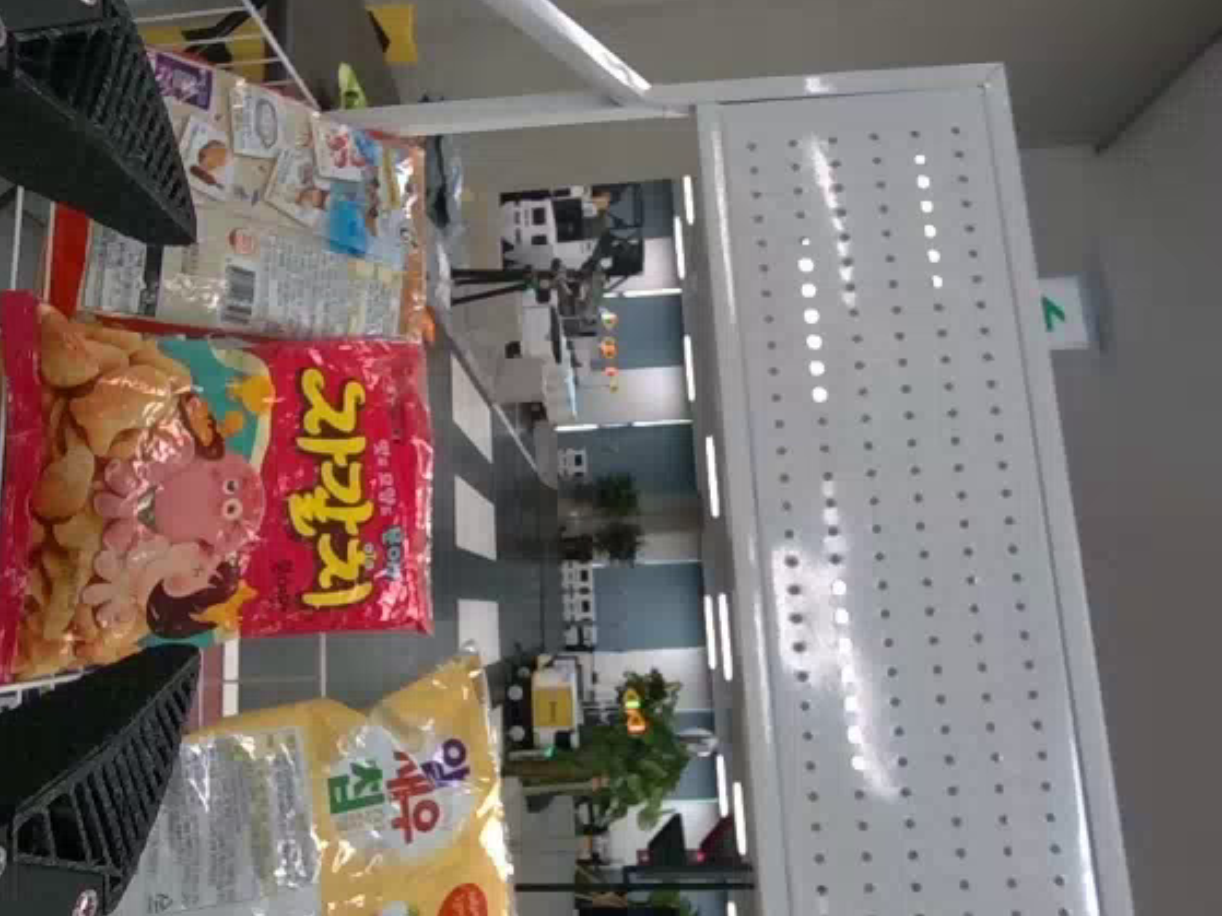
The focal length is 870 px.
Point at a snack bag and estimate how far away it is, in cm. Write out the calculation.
Position in the image: (204, 490)
Edges: (6, 487), (430, 499)
Apparent size = sqrt((430 - 6)^2 + (499 - 487)^2) = 424 px
Actual size ≈ 21.8 cm
Distance = focal length * actual size / apparent size = 870 * 21.8 / 424 = 44.7 cm
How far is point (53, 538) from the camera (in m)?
0.390
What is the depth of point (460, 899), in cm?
45.2
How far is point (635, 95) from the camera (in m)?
0.530
